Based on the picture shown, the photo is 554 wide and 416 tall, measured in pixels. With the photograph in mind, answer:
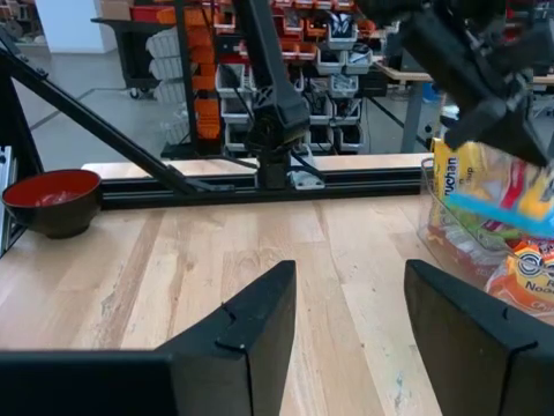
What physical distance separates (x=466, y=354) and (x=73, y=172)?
602 mm

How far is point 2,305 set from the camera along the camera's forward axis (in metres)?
0.425

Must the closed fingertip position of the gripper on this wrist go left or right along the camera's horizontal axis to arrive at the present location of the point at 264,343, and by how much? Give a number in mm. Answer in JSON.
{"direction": "left", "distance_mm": 23}

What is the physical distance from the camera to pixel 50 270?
0.475 meters

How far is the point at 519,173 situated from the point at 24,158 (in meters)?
0.652

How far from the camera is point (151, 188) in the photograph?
623 mm

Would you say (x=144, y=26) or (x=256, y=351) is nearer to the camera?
(x=256, y=351)

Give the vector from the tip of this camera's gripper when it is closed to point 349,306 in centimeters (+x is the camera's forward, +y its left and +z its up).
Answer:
(30.1, -6.0, -9.1)

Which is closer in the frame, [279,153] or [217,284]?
[217,284]

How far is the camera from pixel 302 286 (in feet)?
1.446

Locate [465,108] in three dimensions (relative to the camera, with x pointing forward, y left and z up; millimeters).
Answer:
(375, -200, 106)

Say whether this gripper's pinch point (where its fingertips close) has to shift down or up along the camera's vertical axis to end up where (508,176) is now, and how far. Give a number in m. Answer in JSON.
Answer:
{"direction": "up", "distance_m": 0.059}

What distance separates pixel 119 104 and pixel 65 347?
393.0cm

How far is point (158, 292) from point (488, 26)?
45.2cm

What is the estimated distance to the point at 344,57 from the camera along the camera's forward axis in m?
2.009

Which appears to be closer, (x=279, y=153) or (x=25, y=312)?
(x=25, y=312)

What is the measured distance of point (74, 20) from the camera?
4.891 metres

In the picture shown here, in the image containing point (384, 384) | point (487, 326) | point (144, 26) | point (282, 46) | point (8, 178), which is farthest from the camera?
point (144, 26)

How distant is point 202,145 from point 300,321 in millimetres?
2210

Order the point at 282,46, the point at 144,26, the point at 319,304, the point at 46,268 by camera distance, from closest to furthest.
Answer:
1. the point at 319,304
2. the point at 46,268
3. the point at 282,46
4. the point at 144,26

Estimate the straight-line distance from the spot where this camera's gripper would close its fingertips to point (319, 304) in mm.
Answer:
320

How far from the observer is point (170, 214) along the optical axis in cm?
58.6

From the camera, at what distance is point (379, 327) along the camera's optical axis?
383mm

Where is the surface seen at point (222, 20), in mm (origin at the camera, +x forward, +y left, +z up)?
(1995, 283, 989)

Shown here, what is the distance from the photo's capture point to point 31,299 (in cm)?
43.2

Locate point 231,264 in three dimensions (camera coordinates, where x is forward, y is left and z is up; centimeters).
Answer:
(48.0, 5.6, -7.1)

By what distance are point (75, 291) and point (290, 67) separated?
6.252 feet
